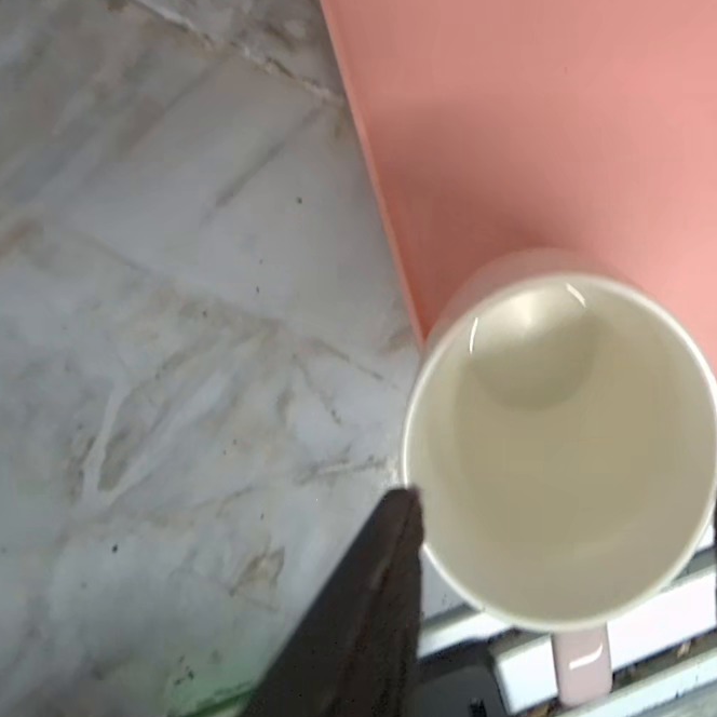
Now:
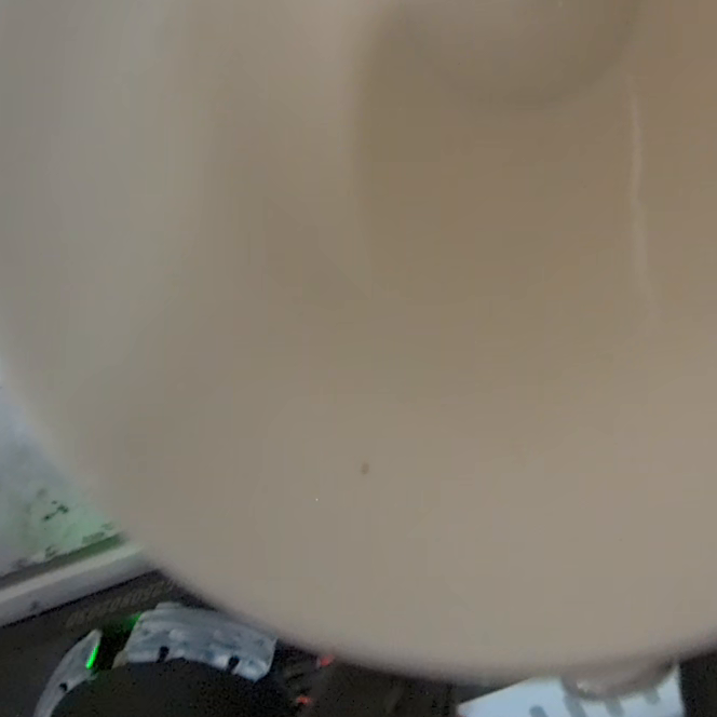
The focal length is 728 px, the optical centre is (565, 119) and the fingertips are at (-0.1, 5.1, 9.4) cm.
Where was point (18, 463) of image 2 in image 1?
[172, 633]
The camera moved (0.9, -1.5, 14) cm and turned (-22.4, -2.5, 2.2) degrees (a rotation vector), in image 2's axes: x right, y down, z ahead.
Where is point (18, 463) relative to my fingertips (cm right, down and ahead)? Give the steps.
Match in image 1: (172, 633)
Lens distortion: small
Corrected for the turn = (172, 633) rotated by (22.4, 2.5, -2.2) degrees = (283, 290)
Disparity in x = 283 − 18 = 265 px
Pixels from centre = 283 − 565 = -282 px
Depth = (focal length × move right − pixels from centre × move ahead) / disparity = (728 × 0.9 − (-282) × 14) / 265 = (655.2 − (-3948)) / 265 = 4603.2 / 265 = 17.4 cm
Right of the camera ≈ -13.1 cm
Down from the camera ≈ 7.7 cm
Offset = (right, down, depth) − fingertips = (-13.1, 7.7, 17.4) − (-0.1, 5.1, 9.4) = (-13.0, 2.6, 8.0) cm
Would closing now pinch that exact spot? no
